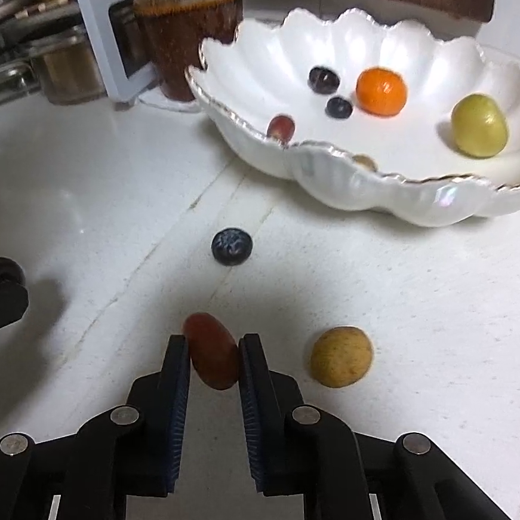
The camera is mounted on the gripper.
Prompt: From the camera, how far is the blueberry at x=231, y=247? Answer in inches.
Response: About 7.6 inches.

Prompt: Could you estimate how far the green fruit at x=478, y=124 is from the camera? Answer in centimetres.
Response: About 19.8 centimetres.

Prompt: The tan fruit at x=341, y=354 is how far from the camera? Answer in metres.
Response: About 0.136 metres.

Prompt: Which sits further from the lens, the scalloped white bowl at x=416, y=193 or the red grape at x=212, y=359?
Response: The scalloped white bowl.

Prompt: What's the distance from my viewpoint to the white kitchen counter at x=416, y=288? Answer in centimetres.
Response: About 17.2 centimetres.

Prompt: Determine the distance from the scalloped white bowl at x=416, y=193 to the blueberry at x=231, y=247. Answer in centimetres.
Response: About 9.7 centimetres.

